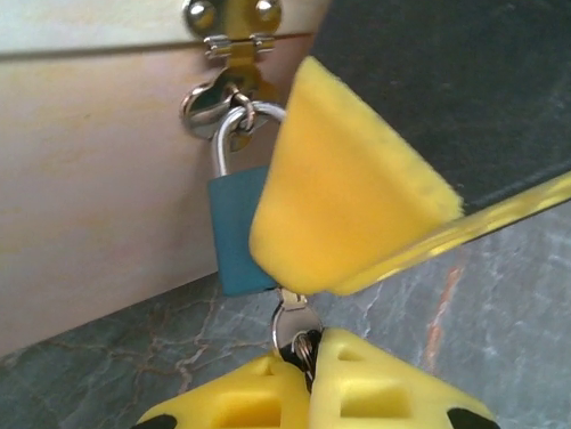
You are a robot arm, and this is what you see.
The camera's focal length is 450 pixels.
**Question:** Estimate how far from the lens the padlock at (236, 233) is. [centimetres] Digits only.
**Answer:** 9.0

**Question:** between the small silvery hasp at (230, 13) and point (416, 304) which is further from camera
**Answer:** point (416, 304)

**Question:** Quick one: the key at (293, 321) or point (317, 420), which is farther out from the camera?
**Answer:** key at (293, 321)

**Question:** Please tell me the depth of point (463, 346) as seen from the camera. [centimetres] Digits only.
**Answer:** 19.6

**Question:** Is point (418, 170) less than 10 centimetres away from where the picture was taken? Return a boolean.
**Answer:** True

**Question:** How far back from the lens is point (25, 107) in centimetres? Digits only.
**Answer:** 8.1

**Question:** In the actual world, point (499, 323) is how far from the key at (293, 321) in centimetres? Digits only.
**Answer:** 15.2

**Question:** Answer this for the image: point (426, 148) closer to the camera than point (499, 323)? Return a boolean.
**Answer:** True

